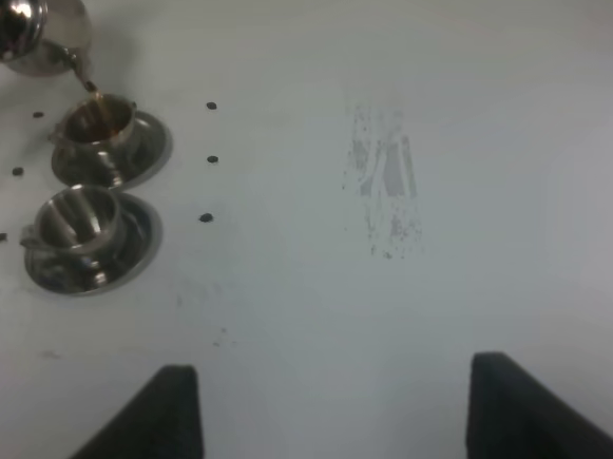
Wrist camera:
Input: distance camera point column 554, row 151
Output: 19.5 in
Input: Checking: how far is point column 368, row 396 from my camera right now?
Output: 15.0 in
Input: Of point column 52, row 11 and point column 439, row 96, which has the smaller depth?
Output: point column 52, row 11
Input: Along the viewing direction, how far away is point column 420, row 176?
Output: 19.3 in
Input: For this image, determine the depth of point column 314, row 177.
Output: 19.7 in
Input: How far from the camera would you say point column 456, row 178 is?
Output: 19.1 in
